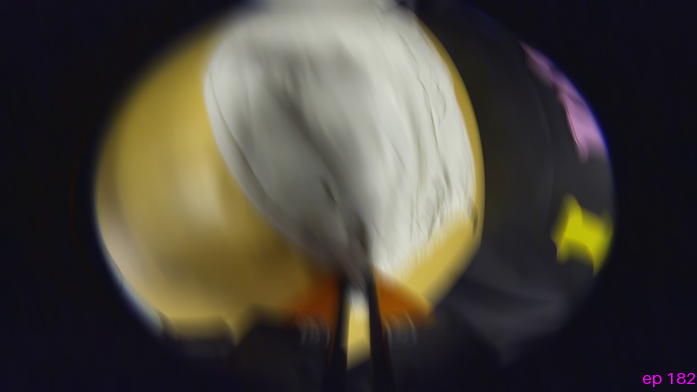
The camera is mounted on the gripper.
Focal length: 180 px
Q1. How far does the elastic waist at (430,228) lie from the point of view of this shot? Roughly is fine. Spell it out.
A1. eight inches

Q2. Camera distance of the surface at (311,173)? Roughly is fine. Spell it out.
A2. four inches

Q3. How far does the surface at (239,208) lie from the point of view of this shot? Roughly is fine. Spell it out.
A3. four inches

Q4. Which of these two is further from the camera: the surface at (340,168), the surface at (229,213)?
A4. the surface at (340,168)

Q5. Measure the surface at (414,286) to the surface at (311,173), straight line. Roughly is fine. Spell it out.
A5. ten inches

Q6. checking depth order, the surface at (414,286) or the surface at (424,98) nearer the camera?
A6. the surface at (424,98)

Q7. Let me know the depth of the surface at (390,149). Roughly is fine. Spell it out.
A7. six inches

